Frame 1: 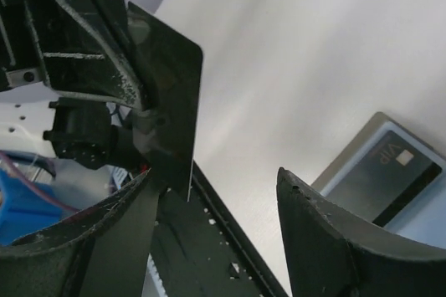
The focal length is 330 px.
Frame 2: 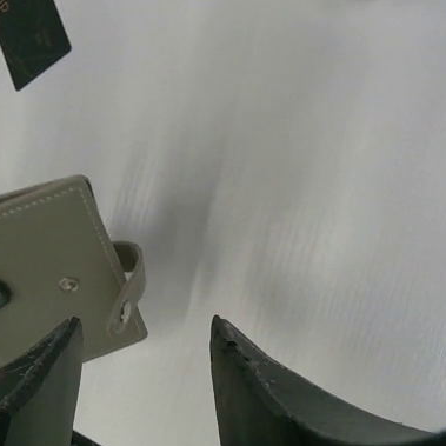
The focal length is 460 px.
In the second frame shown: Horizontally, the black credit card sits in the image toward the left.
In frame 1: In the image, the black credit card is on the right.
